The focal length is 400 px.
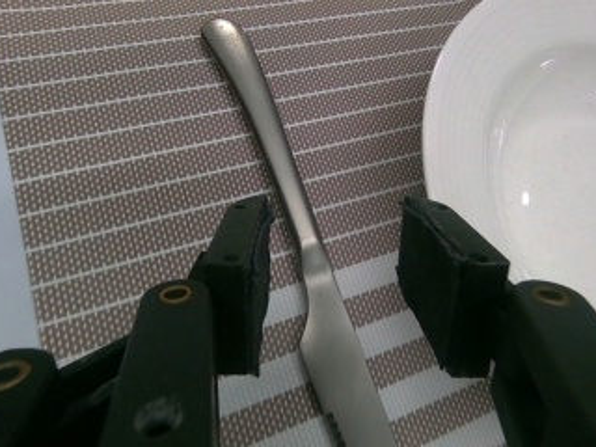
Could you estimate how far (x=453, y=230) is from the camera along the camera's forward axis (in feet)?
0.28

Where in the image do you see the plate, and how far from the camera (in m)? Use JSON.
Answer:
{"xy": [570, 159], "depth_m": 0.190}

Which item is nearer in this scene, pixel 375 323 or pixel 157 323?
pixel 157 323

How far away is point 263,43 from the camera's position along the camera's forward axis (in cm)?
18.2

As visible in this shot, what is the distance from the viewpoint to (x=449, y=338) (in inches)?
3.07

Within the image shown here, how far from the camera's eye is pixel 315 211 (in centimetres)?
16.2

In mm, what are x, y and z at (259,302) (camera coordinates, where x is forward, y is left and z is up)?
(89, 8, -17)

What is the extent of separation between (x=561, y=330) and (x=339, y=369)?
9.3 centimetres

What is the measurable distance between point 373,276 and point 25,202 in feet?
0.43

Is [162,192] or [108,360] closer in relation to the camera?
[108,360]

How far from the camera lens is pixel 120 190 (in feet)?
0.48

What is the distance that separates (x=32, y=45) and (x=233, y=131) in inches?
3.42

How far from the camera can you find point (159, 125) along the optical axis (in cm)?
15.9

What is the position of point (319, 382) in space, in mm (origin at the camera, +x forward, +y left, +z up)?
(141, -7, -56)

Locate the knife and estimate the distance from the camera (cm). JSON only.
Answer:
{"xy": [300, 231], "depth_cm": 15.7}

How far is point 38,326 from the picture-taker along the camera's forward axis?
0.420 feet

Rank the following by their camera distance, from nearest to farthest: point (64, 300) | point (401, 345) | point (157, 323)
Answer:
point (157, 323) → point (64, 300) → point (401, 345)

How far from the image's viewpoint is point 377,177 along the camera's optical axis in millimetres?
173

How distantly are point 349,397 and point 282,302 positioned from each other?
0.04 meters
